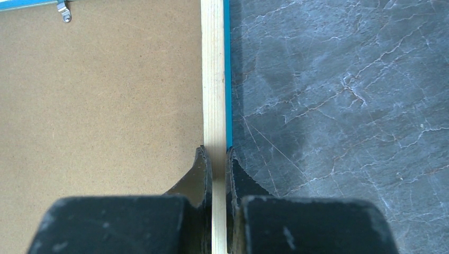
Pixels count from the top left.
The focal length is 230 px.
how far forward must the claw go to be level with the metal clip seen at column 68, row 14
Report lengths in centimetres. 10.0 centimetres
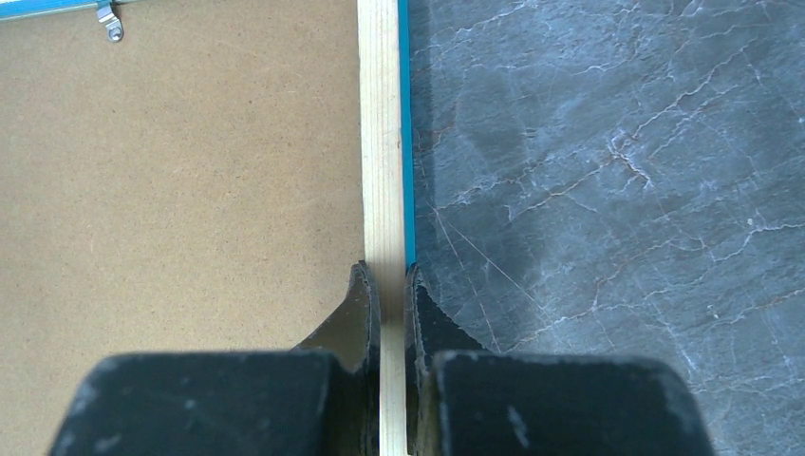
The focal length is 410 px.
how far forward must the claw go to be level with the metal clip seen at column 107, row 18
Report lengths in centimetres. 10.5 centimetres
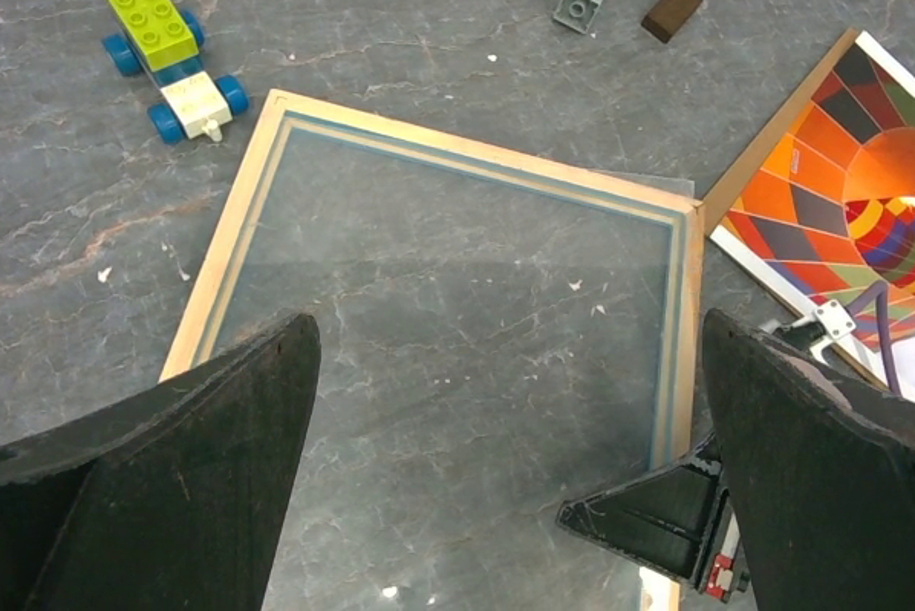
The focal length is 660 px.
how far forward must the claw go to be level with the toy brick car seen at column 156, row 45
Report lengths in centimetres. 28.0 centimetres
